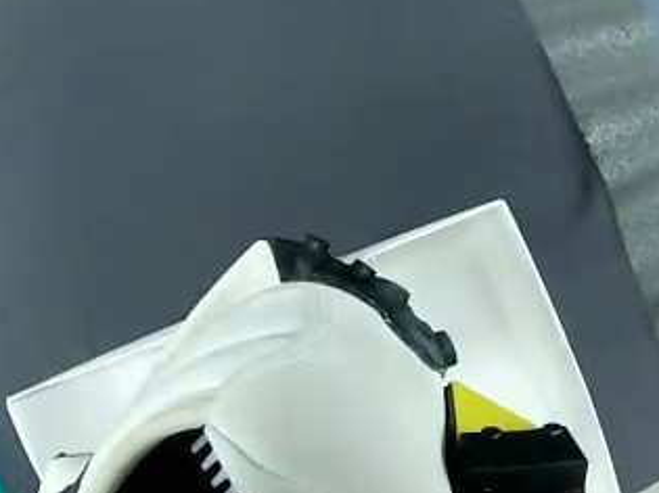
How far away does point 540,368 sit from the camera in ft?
0.622

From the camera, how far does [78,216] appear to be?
1.312 ft

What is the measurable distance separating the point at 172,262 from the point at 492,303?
283 millimetres

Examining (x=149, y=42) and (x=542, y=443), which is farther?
(x=149, y=42)

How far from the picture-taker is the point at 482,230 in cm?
19.1

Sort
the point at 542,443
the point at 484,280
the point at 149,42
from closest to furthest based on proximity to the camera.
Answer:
the point at 542,443 → the point at 484,280 → the point at 149,42

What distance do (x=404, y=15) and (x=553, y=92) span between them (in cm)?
14.2

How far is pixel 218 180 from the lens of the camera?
36.7 centimetres

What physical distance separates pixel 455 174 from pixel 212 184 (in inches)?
7.95

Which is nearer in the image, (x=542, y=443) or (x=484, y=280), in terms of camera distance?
(x=542, y=443)

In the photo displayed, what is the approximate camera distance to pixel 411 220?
1.100 ft

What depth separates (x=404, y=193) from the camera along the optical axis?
33.6 cm

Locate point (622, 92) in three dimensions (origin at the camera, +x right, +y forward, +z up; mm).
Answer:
(244, 298, 131)

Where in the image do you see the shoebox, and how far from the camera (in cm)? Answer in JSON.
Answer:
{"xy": [505, 257], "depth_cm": 19.0}

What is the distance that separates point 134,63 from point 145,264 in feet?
0.638

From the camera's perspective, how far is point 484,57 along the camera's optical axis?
0.321 metres

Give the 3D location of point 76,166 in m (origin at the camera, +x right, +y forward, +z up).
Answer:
(-0.268, 0.400, 0.076)

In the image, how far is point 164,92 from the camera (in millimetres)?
378
